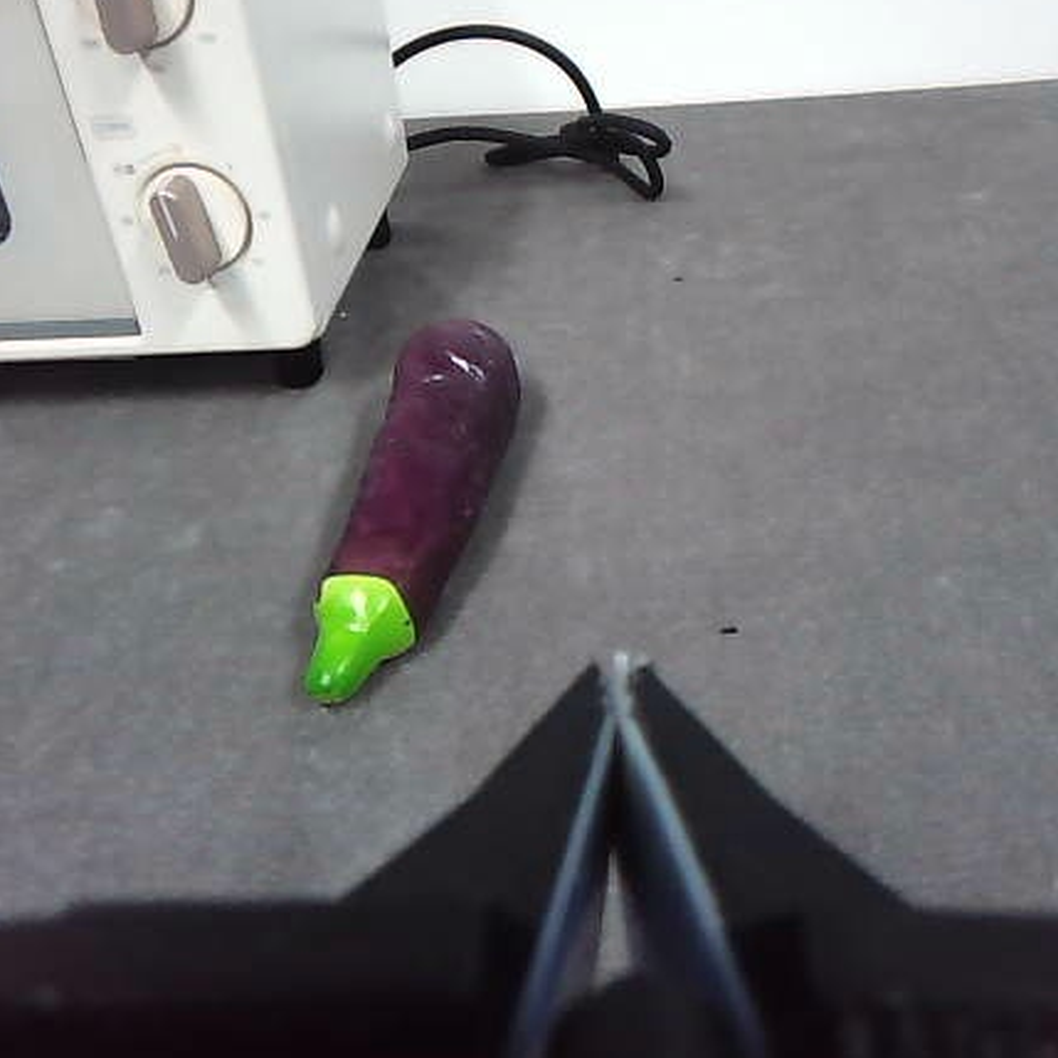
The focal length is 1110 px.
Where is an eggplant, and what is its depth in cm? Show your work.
Location: (445, 435)
Endpoints: (356, 497), (468, 535)
Span in pixels = sqrt((468 - 356)**2 + (535 - 497)**2) = 118 px
Real span ~ 3.4 cm
Distance from the camera = focal length * real span / span in pixels = 1110 * 3.4 / 118 = 32.0 cm
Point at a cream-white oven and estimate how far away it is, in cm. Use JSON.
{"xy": [109, 134], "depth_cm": 36.5}
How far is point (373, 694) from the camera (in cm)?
30.0
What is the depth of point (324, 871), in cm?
25.4
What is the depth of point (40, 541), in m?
0.363
